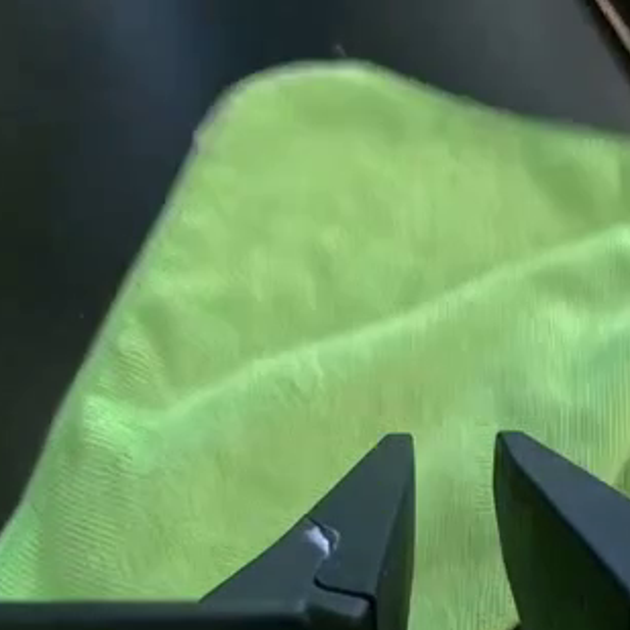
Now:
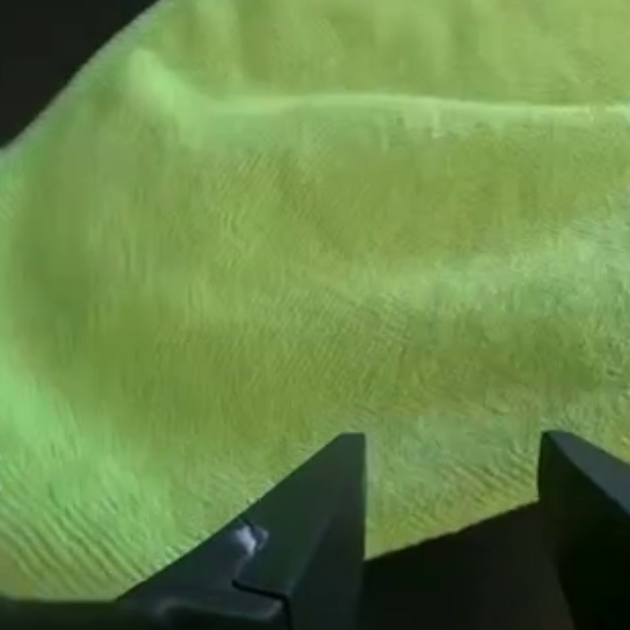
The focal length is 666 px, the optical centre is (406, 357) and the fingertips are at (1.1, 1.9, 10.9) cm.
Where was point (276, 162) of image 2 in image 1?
[209, 451]
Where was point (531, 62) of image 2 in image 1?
[385, 276]
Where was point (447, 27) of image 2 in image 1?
[310, 272]
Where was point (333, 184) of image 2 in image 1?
[258, 450]
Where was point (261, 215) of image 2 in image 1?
[212, 499]
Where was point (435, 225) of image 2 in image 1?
[347, 451]
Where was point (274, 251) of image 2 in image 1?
[230, 523]
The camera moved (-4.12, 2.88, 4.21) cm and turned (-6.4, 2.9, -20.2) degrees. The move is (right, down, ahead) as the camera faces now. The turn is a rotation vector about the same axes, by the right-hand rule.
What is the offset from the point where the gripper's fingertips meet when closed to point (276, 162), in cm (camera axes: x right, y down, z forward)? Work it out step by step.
Same point in image 1: (209, 451)
Lens distortion: small
Without the rotation = (209, 451) rotated by (6.4, -2.9, 20.2) degrees = (165, 298)
Disparity in y = 298 - 162 = 136 px
Pixels from centre = 298 - 357 = -59 px
Depth = (focal length · move down - pixels from centre · move ahead) / disparity = (666 · 2.88 - (-59) · 4.21) / 136 = (1918.08 - (-248.39)) / 136 = 2166.47 / 136 = 15.9 cm
Right of the camera = (x - centre x) · depth / focal length = (276 - 406) · 15.9 / 666 = -3.1 cm
Down from the camera = (y - centre y) · depth / focal length = (162 - 357) · 15.9 / 666 = -4.7 cm
Offset = (right, down, depth) - fingertips = (-3.1, -4.7, 15.9) - (1.1, 1.9, 10.9) = (-4.2, -6.6, 5.0) cm
Between the fingers? no
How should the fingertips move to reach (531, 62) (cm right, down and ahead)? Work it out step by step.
Same point in image 1: (385, 276)
Lens distortion: small
Without the rotation = (385, 276) rotated by (6.4, -2.9, 20.2) degrees = (394, 192)
Disparity in x = 394 - 531 = -137 px
Pixels from centre = 394 - 406 = -12 px
Depth = (focal length · move right - pixels from centre · move ahead) / disparity = (666 · (-4.12) - (-12) · 4.21) / (-137) = (-2743.92 - (-50.52)) / (-137) = -2693.4 / (-137) = 19.7 cm
Right of the camera = (x - centre x) · depth / focal length = (531 - 406) · 19.7 / 666 = 3.7 cm
Down from the camera = (y - centre y) · depth / focal length = (62 - 357) · 19.7 / 666 = -8.7 cm
Offset = (right, down, depth) - fingertips = (3.7, -8.7, 19.7) - (1.1, 1.9, 10.9) = (2.6, -10.6, 8.8) cm
Between the fingers? no
